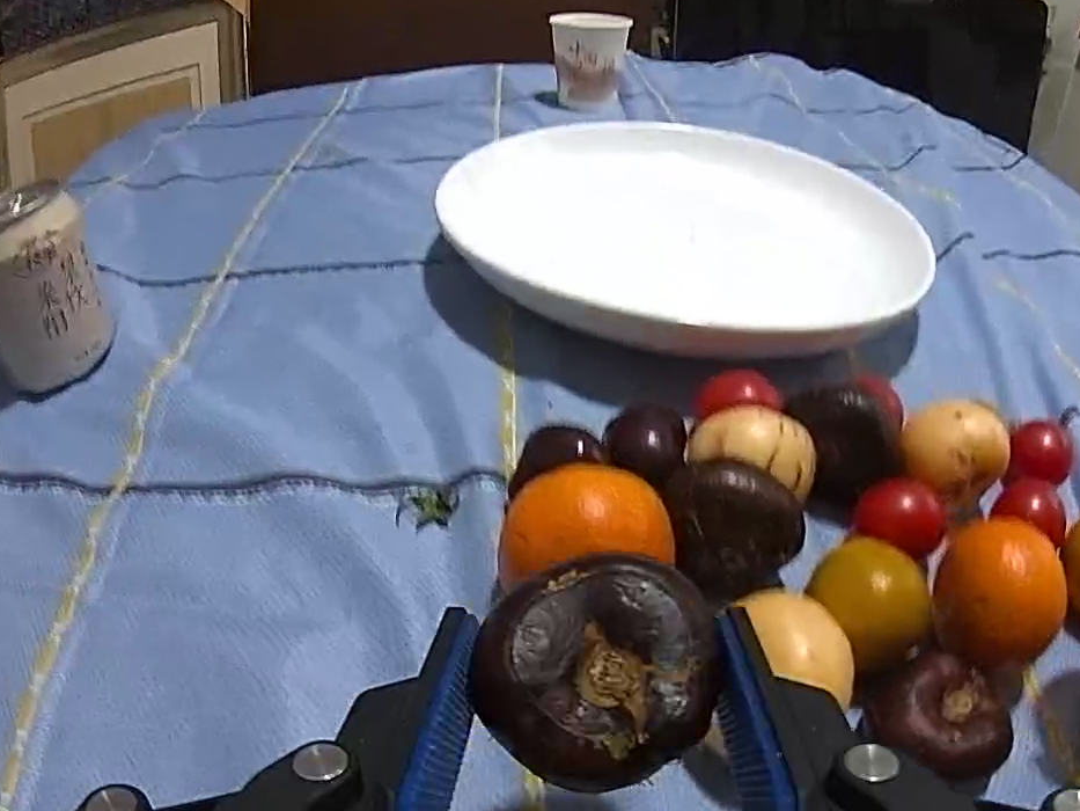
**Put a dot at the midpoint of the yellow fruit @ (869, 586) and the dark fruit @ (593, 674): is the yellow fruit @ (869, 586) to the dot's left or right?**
right

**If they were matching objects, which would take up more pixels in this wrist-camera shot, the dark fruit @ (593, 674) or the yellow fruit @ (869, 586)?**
the dark fruit

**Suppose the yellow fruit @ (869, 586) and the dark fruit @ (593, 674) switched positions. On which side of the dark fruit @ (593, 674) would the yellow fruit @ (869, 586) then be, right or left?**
left

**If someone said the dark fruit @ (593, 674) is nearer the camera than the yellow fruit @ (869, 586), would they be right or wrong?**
right

